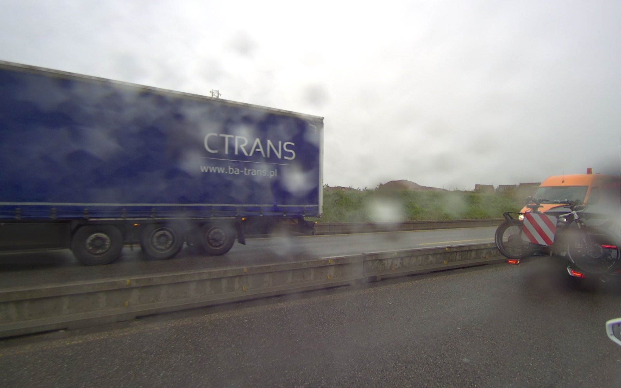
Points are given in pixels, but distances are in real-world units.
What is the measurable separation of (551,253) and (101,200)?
8778mm

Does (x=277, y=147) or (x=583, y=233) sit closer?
(x=583, y=233)

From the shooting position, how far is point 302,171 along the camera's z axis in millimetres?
9548

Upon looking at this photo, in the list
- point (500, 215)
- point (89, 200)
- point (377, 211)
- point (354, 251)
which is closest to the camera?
point (500, 215)

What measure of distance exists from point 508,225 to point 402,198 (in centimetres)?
2299

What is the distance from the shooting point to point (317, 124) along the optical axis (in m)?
9.83

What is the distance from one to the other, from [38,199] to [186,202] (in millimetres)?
2859

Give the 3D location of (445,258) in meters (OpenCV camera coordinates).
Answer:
(2.90, 1.31, 6.93)

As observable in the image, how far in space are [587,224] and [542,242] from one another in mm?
646

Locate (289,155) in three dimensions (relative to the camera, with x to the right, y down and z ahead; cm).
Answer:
(-69, -114, 926)

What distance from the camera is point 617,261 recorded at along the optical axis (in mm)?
4792

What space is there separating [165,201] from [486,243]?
699 centimetres

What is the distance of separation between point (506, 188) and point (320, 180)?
527 centimetres

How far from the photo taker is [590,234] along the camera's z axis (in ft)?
15.9

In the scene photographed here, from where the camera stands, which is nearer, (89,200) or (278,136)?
(89,200)

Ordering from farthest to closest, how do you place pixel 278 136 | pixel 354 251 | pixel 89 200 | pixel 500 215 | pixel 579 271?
pixel 354 251
pixel 278 136
pixel 89 200
pixel 500 215
pixel 579 271

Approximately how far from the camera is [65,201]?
6.74 m

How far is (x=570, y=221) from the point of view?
5013 millimetres

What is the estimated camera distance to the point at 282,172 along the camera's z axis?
9.28 meters

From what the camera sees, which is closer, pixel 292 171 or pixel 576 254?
pixel 576 254

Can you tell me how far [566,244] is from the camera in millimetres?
5280

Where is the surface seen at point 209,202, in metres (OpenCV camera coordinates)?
(-2.69, 0.17, 8.25)

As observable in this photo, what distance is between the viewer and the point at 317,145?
9857 millimetres
